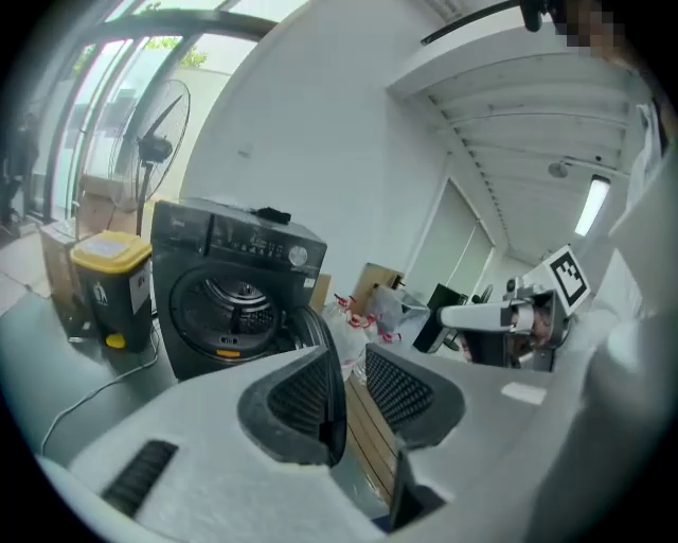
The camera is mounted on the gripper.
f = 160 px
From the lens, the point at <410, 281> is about 92 inches away.
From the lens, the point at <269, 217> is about 27 inches away.
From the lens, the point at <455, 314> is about 6 inches away.
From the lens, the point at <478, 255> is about 128 inches away.
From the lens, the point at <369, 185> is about 53 inches away.
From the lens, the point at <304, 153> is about 41 inches away.
